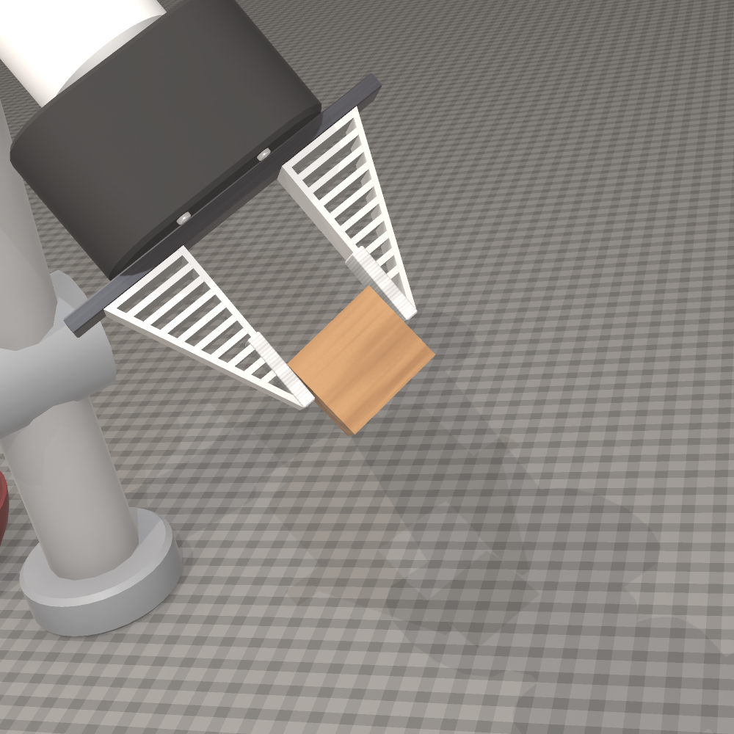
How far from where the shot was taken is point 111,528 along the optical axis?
875 mm

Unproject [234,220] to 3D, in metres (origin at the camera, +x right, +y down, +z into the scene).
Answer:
(-0.167, -0.185, 1.561)

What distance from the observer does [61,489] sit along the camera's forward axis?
845 mm

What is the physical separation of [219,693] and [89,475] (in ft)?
0.572

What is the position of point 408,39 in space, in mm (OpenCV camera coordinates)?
(73, -578, 2185)

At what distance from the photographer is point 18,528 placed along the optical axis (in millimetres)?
1025

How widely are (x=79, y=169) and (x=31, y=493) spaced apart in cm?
50.1

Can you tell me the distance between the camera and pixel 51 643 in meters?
0.881

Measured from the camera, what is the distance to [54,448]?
0.831 metres

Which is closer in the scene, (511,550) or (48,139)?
(48,139)

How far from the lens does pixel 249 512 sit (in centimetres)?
97.6

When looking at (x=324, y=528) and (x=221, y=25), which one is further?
(x=324, y=528)

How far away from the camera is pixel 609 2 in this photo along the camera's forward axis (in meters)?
2.124

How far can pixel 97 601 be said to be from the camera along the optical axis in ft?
2.826

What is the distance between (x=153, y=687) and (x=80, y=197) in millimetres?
502

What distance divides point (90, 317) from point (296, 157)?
0.287 feet

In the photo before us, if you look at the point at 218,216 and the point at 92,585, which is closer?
the point at 218,216
